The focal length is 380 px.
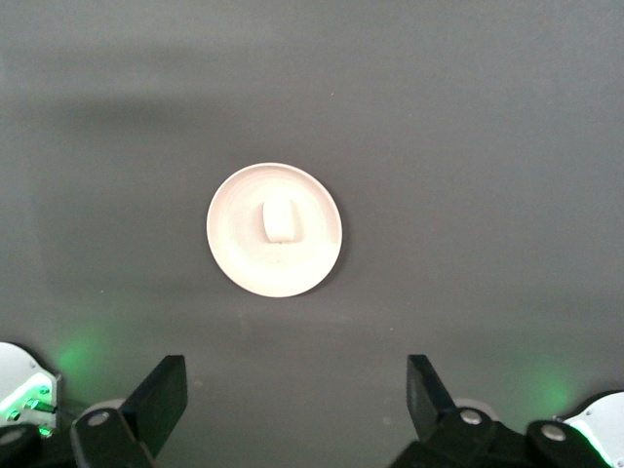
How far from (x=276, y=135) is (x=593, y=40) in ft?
1.354

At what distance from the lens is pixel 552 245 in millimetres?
522

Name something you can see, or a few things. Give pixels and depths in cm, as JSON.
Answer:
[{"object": "plate", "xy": [233, 255], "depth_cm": 56.6}]

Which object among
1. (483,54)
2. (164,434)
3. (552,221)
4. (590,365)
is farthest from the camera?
(590,365)

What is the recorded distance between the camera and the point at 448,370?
583 millimetres

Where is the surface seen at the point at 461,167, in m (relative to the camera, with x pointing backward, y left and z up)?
(-0.511, -0.200, 0.093)

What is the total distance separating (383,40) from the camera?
484 millimetres

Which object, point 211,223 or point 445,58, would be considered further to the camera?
point 211,223

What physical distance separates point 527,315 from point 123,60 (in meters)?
0.686

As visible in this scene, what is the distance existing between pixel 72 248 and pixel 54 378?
24.6 centimetres

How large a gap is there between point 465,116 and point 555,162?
0.441 ft

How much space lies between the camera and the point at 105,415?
0.108m

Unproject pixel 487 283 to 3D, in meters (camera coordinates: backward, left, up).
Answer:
(-0.545, -0.252, -0.069)

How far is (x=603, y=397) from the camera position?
55.5 centimetres

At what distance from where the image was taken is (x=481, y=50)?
47.4 centimetres

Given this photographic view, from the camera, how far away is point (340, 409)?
62.2 centimetres

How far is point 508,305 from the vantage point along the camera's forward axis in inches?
21.63

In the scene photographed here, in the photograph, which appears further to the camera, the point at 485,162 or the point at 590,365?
the point at 590,365
